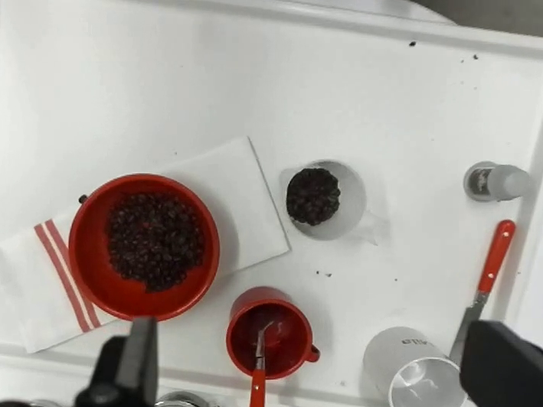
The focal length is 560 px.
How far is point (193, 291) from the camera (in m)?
0.63
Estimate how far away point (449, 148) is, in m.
0.63
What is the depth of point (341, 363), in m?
0.68
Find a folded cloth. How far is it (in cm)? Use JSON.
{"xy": [240, 183], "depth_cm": 63.7}
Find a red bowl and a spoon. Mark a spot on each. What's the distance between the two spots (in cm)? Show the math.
Red bowl: pixel (92, 249), depth ≈ 63.8 cm
Spoon: pixel (257, 405), depth ≈ 54.3 cm
Gap in the image plane ≈ 23.7 cm
Depth gap = 63.8 - 54.3 = 9.5 cm
Total distance = sqrt(gap in the image plane^2 + depth gap^2) = sqrt(23.7^2 + 9.5^2) = 25.5 cm
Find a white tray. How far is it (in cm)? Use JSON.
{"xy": [201, 83], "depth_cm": 62.1}
